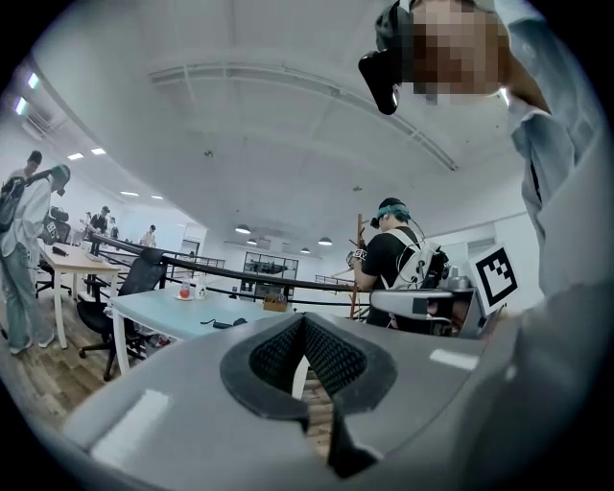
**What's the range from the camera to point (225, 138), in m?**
about 2.516 m

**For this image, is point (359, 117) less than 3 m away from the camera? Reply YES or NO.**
YES

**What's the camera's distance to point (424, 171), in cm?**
about 253.5 cm

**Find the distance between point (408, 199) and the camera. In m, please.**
about 3.548 m

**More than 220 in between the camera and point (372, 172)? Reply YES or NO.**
NO

